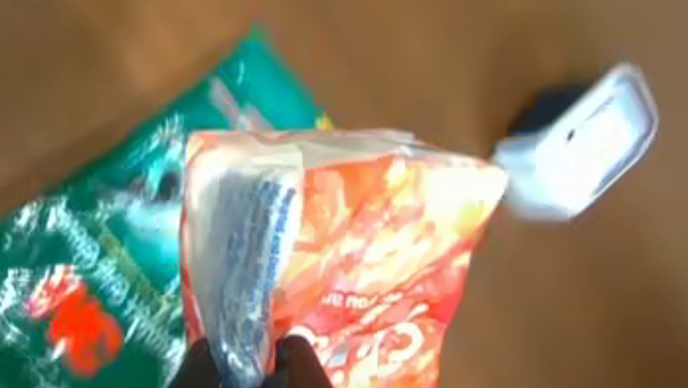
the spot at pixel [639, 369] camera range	83.5 centimetres.
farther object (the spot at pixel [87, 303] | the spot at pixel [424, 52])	The spot at pixel [424, 52].
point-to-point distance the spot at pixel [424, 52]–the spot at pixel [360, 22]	7.7 centimetres.
